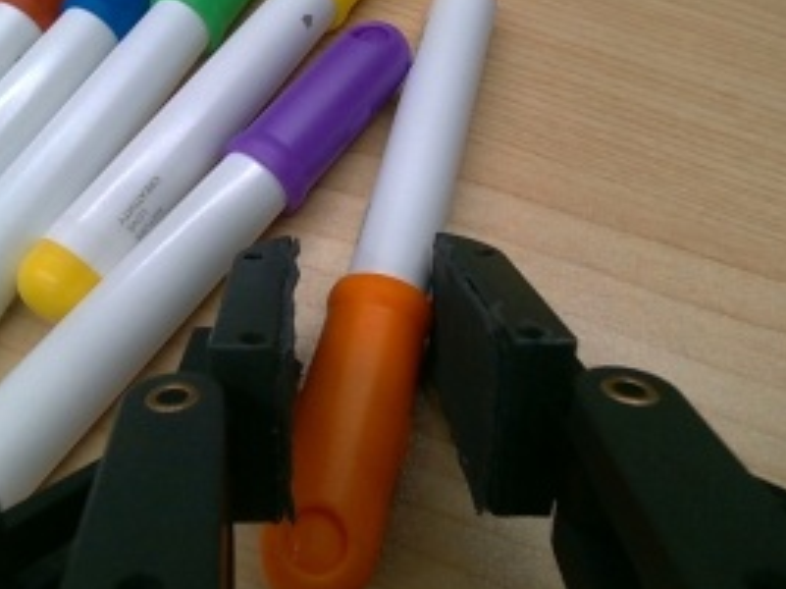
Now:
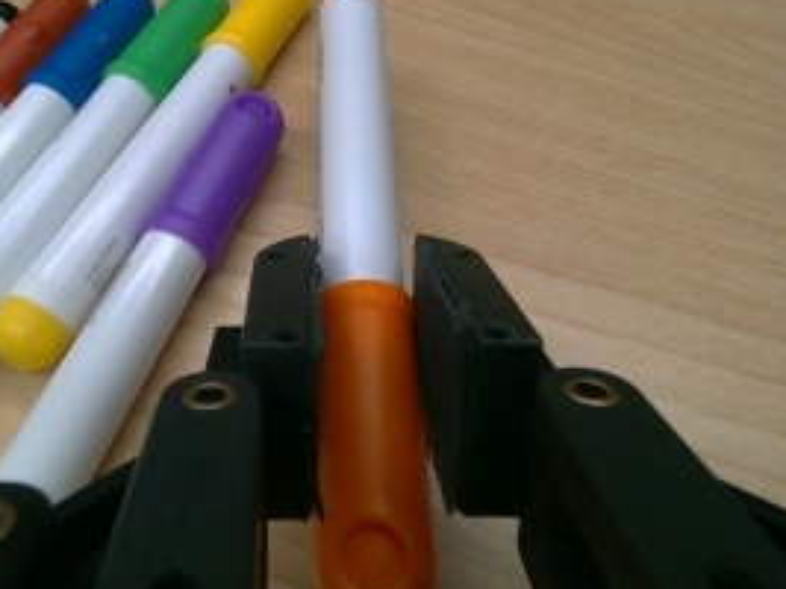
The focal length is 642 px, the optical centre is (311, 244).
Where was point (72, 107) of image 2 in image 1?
[114, 34]
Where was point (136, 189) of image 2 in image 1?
[192, 127]
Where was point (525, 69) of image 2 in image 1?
[640, 10]
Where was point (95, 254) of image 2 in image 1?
[143, 199]
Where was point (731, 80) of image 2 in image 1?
out of view
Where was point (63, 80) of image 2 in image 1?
[105, 5]
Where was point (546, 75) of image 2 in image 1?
[664, 17]
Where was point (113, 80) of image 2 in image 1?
[164, 5]
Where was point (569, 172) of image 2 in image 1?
[692, 131]
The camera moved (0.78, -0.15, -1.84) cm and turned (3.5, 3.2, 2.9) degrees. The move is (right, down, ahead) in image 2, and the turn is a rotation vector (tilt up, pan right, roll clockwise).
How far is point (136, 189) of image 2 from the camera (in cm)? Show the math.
Match in image 1: (192, 127)
Lens distortion: small
Corrected for the turn = (192, 127) rotated by (-3.5, -3.2, -2.9) degrees = (151, 173)
Parallax in y = 173 - 189 = -16 px
Pixels from centre = 173 - 244 = -71 px
Depth = (focal length * move down - pixels from centre * move ahead) / parallax = (642 * (-0.15) - (-71) * (-1.84)) / (-16) = (-96.3 - 130.64) / (-16) = -226.94 / (-16) = 14.2 cm
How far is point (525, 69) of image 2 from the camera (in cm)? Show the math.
Match in image 1: (640, 10)
Lens distortion: small
Corrected for the turn = (640, 10) rotated by (-3.5, -3.2, -2.9) degrees = (579, 44)
Parallax in x = 579 - 525 = 54 px
Pixels from centre = 579 - 311 = 268 px
Depth = (focal length * move right - pixels from centre * move ahead) / parallax = (642 * 0.78 - 268 * (-1.84)) / 54 = (500.76 - (-493.12)) / 54 = 993.88 / 54 = 18.4 cm
